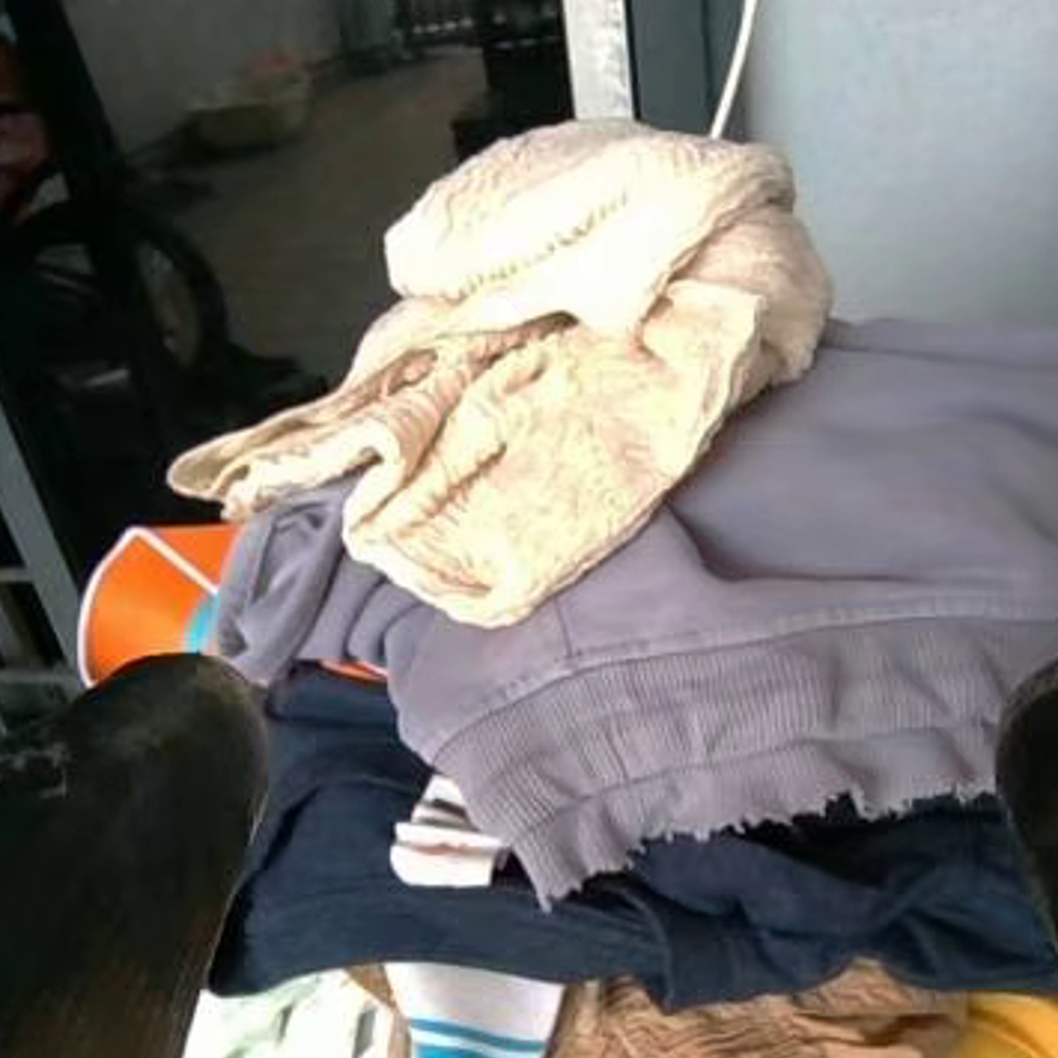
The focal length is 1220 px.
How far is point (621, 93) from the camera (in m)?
1.010
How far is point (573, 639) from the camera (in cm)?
34.9
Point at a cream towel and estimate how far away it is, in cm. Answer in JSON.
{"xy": [609, 281], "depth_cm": 36.1}
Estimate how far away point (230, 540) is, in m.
0.457
